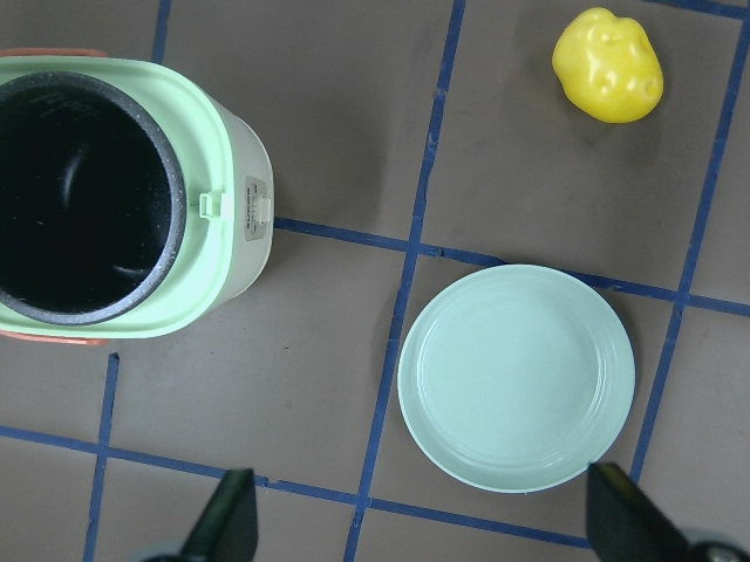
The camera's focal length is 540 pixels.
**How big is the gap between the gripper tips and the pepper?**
36.9 cm

